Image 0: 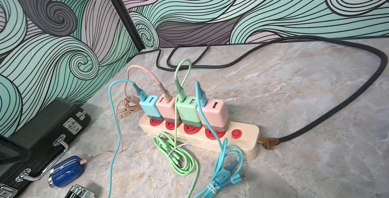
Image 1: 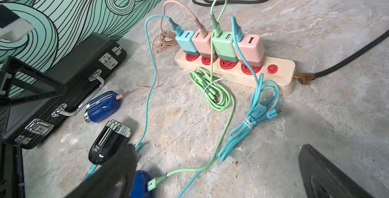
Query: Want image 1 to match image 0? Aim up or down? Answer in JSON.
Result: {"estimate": "up"}
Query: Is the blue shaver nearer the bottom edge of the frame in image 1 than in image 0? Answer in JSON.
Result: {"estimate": "no"}
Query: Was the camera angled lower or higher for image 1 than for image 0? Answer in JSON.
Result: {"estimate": "lower"}
